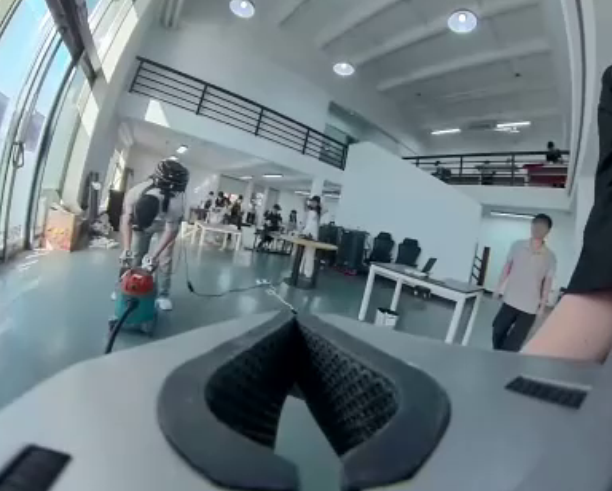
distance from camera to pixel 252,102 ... 16.5 feet
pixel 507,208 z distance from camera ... 15.9 feet
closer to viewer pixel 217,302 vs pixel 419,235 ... pixel 217,302
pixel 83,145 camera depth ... 8.4 feet
